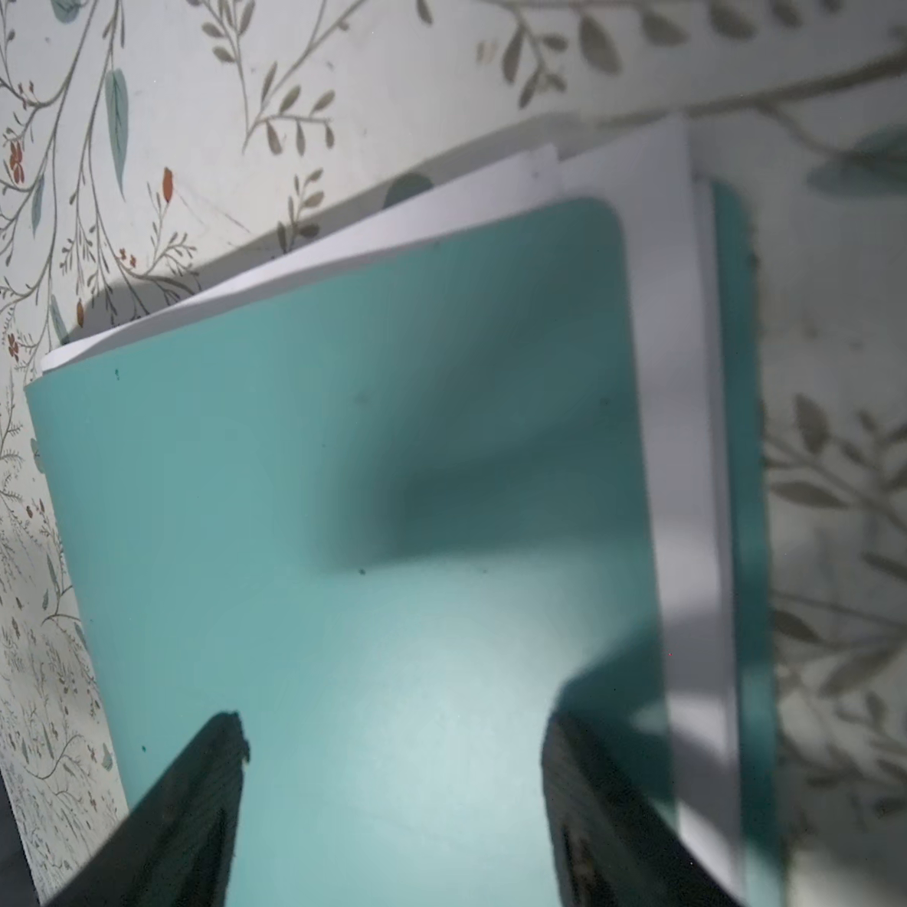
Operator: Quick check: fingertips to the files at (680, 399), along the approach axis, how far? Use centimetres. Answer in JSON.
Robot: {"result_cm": 0.7}
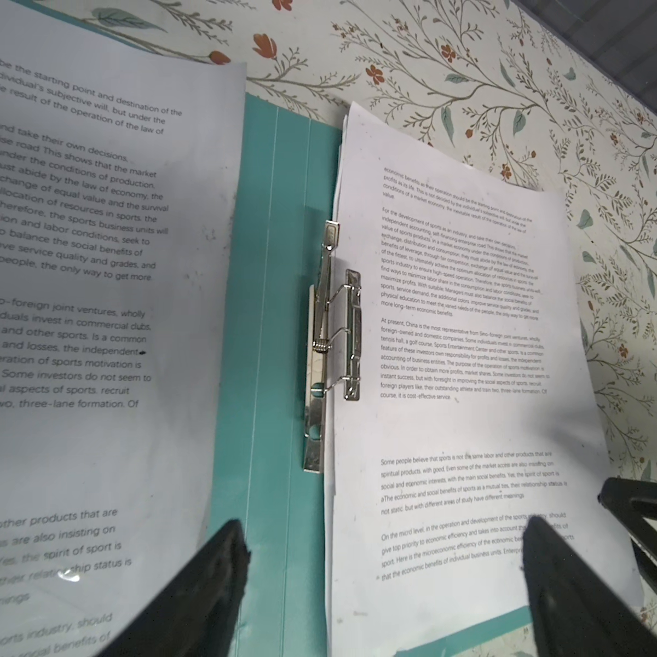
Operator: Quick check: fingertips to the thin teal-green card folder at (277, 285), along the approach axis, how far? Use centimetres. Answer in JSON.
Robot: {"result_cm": 13.8}
